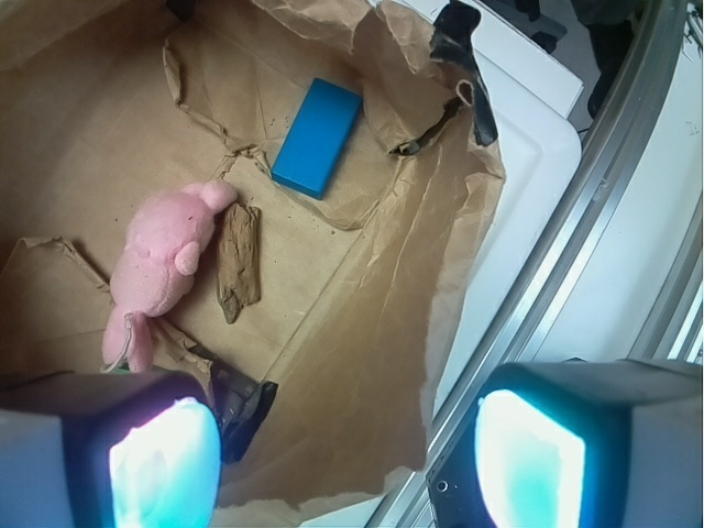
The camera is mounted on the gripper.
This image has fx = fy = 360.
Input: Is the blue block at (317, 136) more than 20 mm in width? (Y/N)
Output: Y
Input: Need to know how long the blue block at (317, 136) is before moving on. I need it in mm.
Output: about 63 mm
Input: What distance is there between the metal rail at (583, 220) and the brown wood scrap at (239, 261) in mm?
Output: about 211 mm
